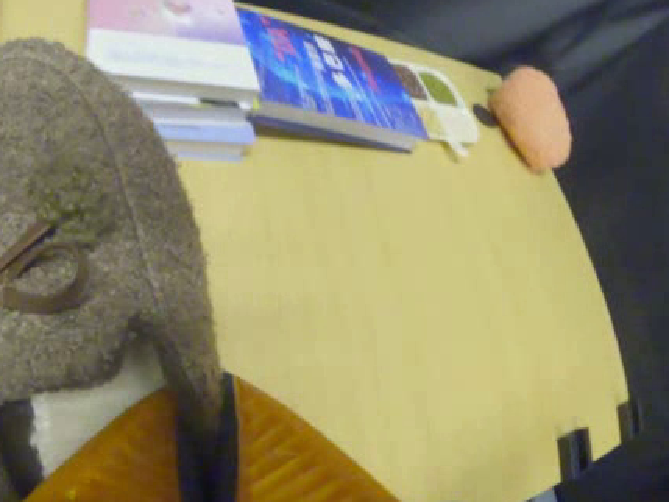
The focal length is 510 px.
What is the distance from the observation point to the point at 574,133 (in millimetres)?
1236

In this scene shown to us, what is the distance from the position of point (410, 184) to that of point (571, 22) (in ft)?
2.387

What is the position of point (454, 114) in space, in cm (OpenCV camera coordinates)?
(19.5, -23.4, 75.7)

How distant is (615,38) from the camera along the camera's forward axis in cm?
102.5

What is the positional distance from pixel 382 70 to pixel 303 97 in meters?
0.216

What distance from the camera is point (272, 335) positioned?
42.7 centimetres

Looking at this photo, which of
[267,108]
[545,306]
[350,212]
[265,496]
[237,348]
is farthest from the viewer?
[545,306]

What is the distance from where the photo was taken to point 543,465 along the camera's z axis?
0.498 meters

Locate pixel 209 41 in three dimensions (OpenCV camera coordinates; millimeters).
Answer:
(-113, -232, 443)

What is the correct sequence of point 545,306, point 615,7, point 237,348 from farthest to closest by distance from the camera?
point 615,7 → point 545,306 → point 237,348

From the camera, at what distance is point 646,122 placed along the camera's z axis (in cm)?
105.3

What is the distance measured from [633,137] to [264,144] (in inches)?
39.60

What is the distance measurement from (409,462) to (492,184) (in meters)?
0.483

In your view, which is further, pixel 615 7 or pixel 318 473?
pixel 615 7

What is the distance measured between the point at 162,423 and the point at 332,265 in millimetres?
393

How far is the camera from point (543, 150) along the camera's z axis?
0.778 m

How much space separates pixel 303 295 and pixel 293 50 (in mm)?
329

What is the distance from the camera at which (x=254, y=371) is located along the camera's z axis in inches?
15.73

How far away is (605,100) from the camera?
115.4cm

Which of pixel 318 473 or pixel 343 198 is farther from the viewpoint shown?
pixel 343 198

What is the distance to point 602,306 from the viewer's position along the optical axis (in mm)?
734

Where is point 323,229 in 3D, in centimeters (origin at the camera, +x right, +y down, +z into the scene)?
(-1.1, -2.4, 52.1)

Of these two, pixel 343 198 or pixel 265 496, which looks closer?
pixel 265 496
